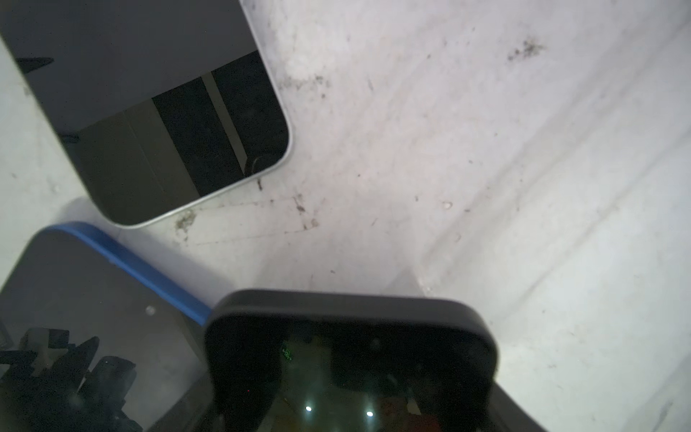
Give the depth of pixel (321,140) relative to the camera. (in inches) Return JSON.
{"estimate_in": 3.5}
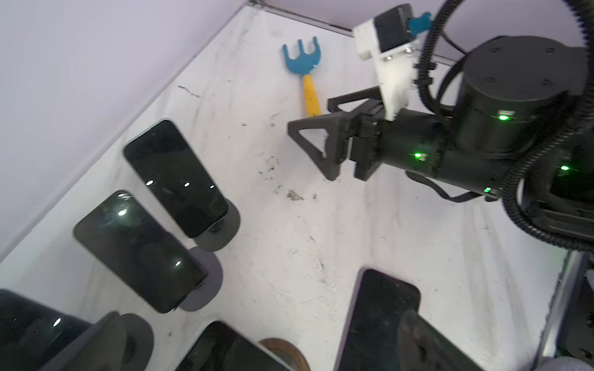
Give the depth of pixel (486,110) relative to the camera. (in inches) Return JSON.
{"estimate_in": 7.7}
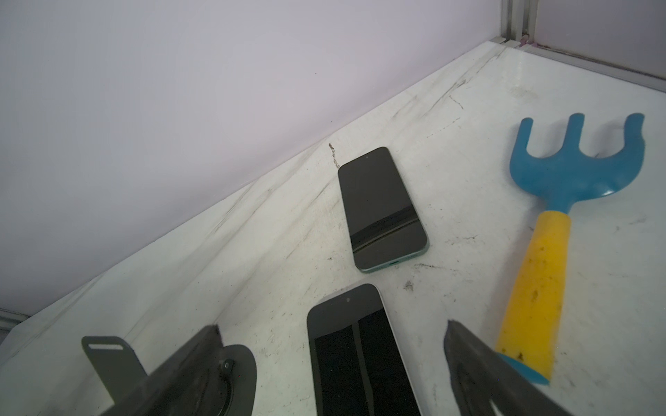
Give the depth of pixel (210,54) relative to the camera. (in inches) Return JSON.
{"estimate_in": 12.8}
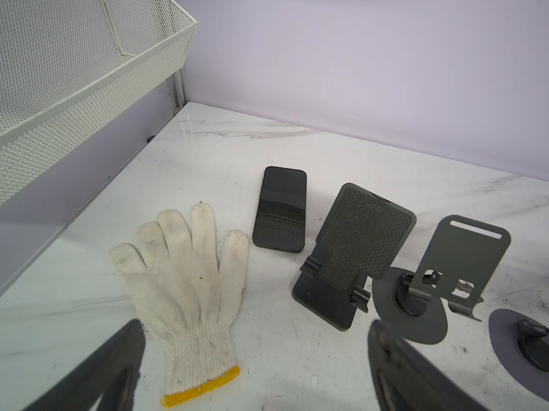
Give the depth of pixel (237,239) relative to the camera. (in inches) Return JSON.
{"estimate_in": 12.2}
